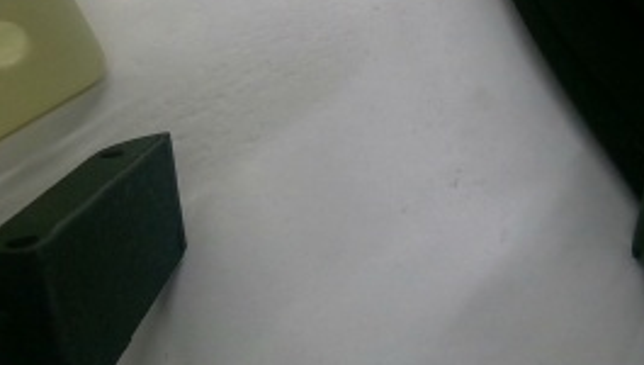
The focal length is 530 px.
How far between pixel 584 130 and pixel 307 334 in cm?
6.8

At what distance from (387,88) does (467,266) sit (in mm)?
43

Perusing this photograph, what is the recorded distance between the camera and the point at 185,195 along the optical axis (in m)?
0.11

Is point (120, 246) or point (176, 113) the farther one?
point (176, 113)

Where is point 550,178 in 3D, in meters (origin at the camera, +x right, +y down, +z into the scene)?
(0.046, -0.001, 0.103)

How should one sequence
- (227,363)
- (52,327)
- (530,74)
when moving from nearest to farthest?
(52,327) < (227,363) < (530,74)

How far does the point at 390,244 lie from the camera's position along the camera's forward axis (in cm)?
9.9

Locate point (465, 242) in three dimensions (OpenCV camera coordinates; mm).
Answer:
(27, 11, 98)

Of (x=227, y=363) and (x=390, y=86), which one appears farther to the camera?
(x=390, y=86)

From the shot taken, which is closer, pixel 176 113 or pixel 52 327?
pixel 52 327

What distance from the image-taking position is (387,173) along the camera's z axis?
106 millimetres

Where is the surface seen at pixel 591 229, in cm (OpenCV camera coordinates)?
(5.2, 0.9, 9.7)

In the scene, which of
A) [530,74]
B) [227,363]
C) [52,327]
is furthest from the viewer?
[530,74]

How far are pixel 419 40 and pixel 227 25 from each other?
0.04 meters

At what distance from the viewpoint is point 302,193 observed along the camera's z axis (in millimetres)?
105

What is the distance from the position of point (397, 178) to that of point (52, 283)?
0.205 ft

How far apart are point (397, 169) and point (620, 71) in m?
0.05

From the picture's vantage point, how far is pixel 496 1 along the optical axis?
0.409 ft

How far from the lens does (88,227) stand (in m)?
0.07

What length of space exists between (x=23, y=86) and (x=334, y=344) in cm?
7.7

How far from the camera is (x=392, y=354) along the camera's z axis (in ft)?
0.29

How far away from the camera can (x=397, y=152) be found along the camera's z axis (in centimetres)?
10.8

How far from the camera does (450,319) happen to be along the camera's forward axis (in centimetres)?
9.1
